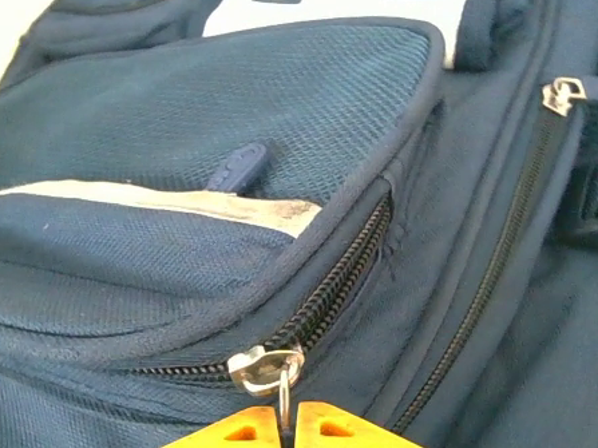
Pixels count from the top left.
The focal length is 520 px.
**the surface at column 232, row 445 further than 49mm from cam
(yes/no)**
Yes.

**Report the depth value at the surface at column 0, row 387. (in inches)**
Measured from the camera, the surface at column 0, row 387 is 4.6in away.

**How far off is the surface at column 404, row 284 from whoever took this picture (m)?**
The estimated depth of the surface at column 404, row 284 from the camera is 0.123m.

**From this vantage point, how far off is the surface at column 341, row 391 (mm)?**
The distance between the lens and the surface at column 341, row 391 is 112mm.

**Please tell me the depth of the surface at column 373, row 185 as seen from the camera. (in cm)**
In this image, the depth of the surface at column 373, row 185 is roughly 11.1cm.

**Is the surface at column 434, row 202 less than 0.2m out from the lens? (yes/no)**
Yes.

